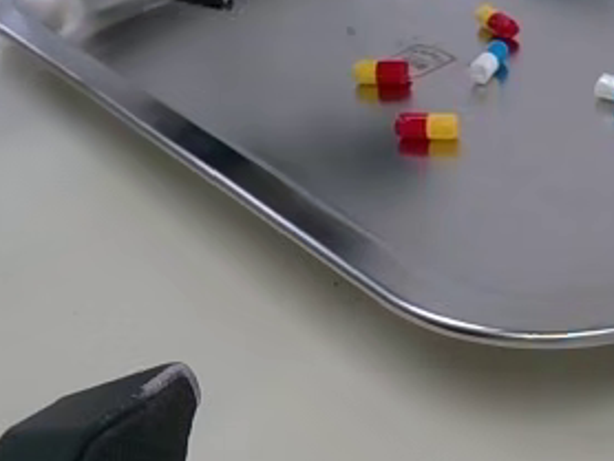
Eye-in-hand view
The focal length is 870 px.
Q1. Compare the spot at (115, 168) with the spot at (204, 276): which one is closer to the camera?
A1. The spot at (204, 276).

Q2. From the camera, how far is the spot at (153, 442) (cm)?
A2. About 8.8 centimetres.

Q3. Which of the spot at (383, 197) and the spot at (1, 448) is at the greater distance from the camera?
A3. The spot at (383, 197).

Q4. How far does the spot at (111, 162) lie from the point of view of this shot (cm)?
A4. About 28.3 centimetres.

